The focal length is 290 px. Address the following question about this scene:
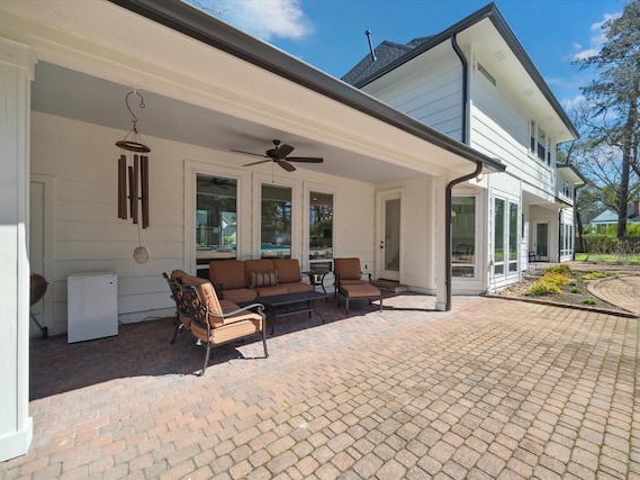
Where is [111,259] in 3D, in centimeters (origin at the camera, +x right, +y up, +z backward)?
(-319, -30, -462)

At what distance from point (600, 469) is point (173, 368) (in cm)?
361

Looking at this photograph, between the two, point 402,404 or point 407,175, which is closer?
point 402,404

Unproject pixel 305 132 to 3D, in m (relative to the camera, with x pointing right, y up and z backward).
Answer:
(-0.16, 1.29, -3.45)

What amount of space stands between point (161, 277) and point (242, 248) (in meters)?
1.45

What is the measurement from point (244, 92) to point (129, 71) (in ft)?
3.02

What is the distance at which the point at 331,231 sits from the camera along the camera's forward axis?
7.33m

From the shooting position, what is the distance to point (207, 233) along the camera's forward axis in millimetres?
5461

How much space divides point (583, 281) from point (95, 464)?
37.2 ft

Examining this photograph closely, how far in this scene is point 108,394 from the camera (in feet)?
8.79

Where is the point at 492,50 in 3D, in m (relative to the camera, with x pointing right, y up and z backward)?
(3.80, 4.17, -6.11)

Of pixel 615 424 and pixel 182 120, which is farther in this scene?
pixel 182 120

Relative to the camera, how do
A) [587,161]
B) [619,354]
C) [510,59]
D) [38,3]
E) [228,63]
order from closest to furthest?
[38,3]
[228,63]
[619,354]
[510,59]
[587,161]

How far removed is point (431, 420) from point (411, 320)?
273 cm

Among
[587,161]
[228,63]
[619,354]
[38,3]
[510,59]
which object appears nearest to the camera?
[38,3]

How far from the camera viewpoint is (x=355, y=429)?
83.0 inches

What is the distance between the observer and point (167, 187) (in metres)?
4.99

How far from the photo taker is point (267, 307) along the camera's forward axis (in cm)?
541

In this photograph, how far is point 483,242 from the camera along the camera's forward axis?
669 centimetres

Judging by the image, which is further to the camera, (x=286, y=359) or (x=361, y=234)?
(x=361, y=234)

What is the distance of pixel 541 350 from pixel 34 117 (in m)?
7.26

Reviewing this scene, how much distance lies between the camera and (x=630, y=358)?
3.23 m

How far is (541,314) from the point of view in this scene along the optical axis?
515 centimetres
